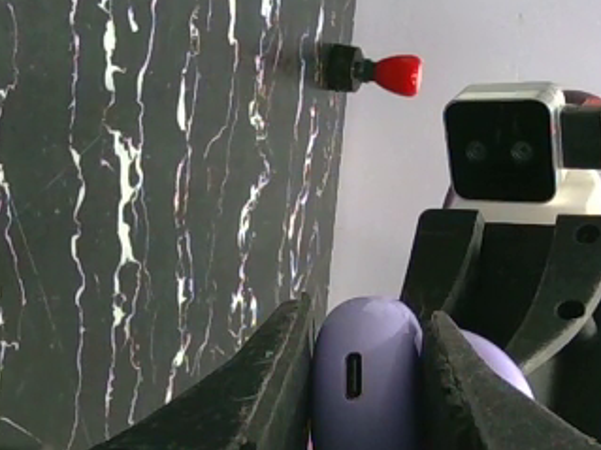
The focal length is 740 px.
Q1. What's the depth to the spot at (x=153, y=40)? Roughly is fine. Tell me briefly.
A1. Roughly 35 cm.

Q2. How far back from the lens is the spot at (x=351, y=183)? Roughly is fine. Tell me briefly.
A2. Maybe 75 cm.

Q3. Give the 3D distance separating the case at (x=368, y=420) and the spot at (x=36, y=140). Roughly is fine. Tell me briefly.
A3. It comes to 19 cm.

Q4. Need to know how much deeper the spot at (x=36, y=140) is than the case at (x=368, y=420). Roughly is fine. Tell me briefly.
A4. It's 15 cm deeper.

